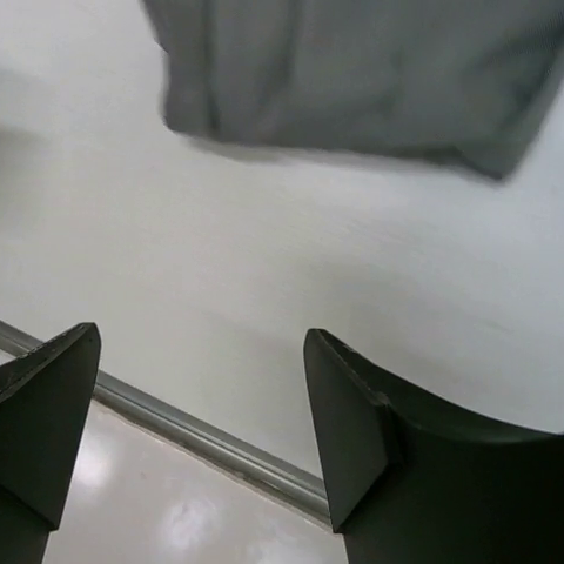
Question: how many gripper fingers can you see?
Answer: Two fingers

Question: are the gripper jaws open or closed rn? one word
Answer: Open

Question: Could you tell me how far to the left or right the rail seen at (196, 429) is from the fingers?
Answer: 1.4 cm to the left.

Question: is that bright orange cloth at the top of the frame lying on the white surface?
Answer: The cloth at the top is grey, not bright orange.

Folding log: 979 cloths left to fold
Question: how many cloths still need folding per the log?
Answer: 979 cloths

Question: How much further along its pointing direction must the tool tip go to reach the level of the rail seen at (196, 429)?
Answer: 7.0 cm.

